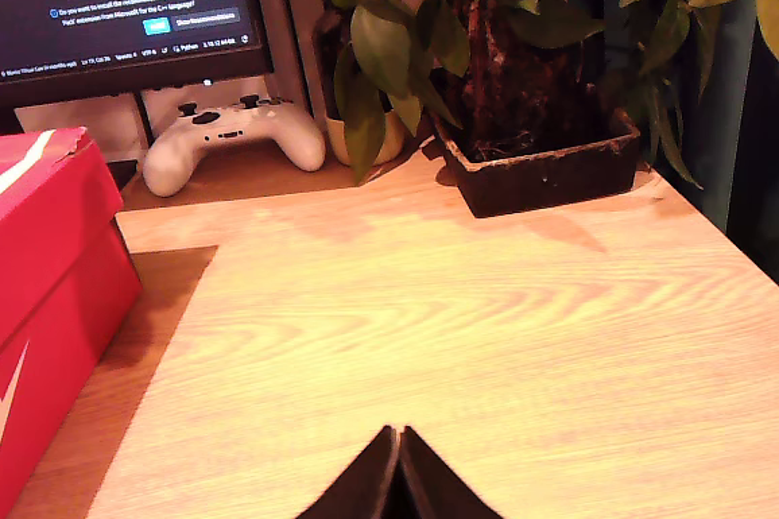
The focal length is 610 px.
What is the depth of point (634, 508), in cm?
24.2
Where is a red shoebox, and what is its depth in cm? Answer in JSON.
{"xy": [43, 278], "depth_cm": 30.7}
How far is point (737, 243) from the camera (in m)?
0.647
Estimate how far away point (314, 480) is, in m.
0.274
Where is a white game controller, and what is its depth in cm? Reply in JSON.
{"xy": [276, 119], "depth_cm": 54.0}
